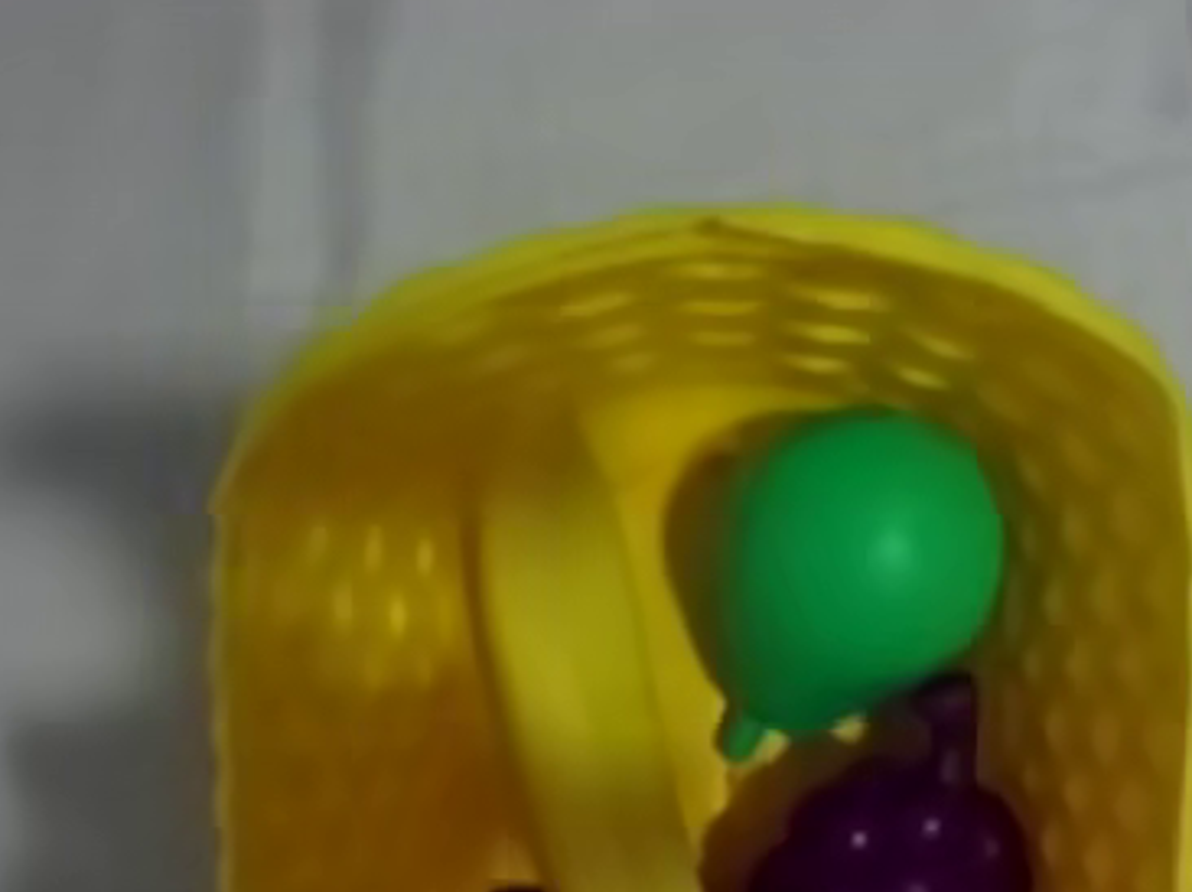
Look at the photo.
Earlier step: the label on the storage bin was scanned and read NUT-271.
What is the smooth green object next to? It is next to a dark purple, bumpy object that looks like a bunch of grapes.
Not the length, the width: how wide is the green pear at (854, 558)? Approximately 70 mm
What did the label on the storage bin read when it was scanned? The storage bin's label read NUT-271.
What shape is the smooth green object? Rounded, like a pear
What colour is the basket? The basket is yellow.
